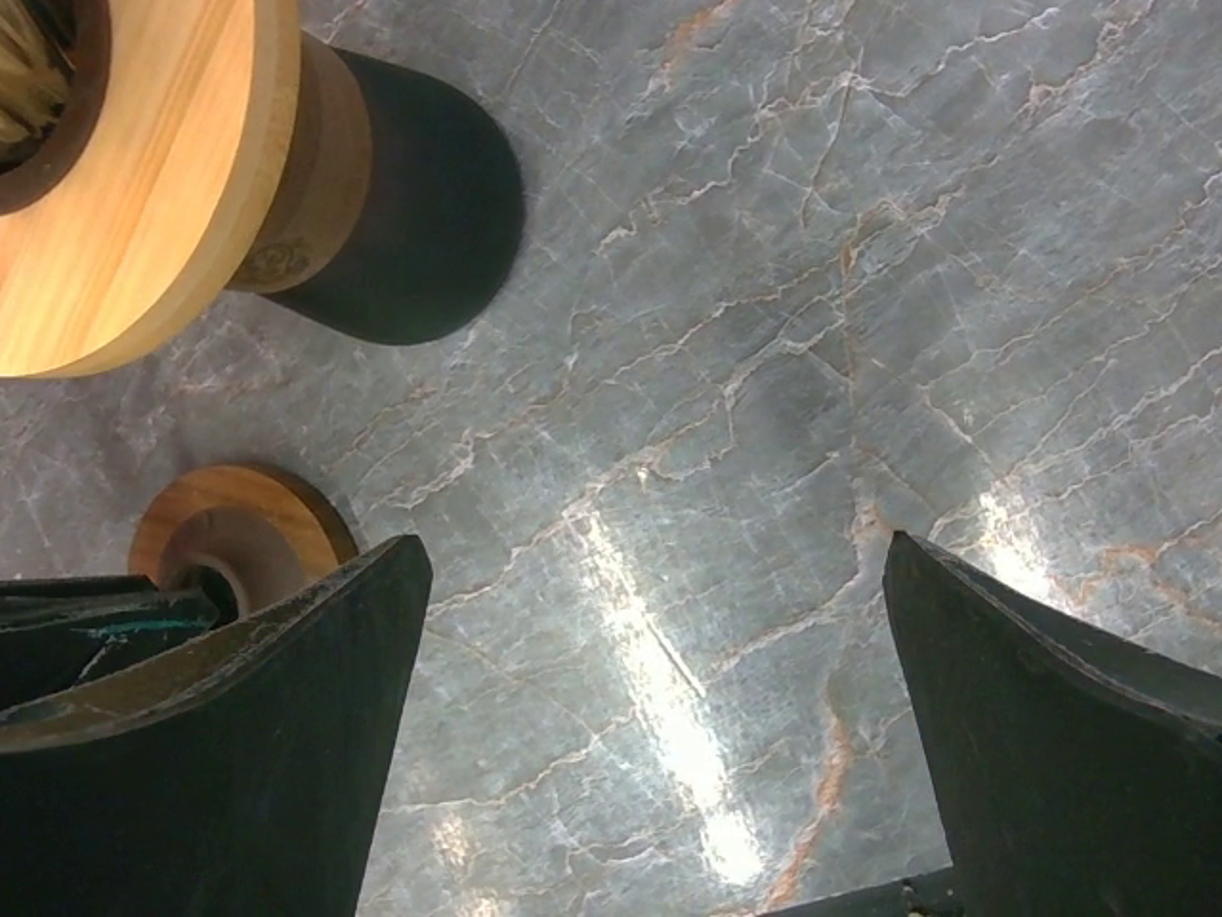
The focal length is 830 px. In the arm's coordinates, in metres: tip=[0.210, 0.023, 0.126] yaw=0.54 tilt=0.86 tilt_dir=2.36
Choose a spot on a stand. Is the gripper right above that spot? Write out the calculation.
Stand: pixel (69, 213)
Where the gripper would land: (759, 494)
Error right in the image ≈ -0.101 m
Error up in the image ≈ 0.063 m
Image right, in the arm's axes = (cos(yaw), sin(yaw)) = (cos(0.54), sin(0.54)) = (0.858, 0.514)
Image up, in the arm's axes = (-sin(yaw), cos(yaw)) = (-0.514, 0.858)
Move = error right × image right + error up × image up = -0.101 × (0.858, 0.514) + 0.063 × (-0.514, 0.858) = (-0.119, 0.002) m
Goal = tip + move = (0.210, 0.023) + (-0.119, 0.002) = (0.091, 0.025) m
Length of the move = √((-0.119)² + 0.002²) = 0.119 m
Lined up (within 0.02 m)? 0.119 ≥ 0.02, so no
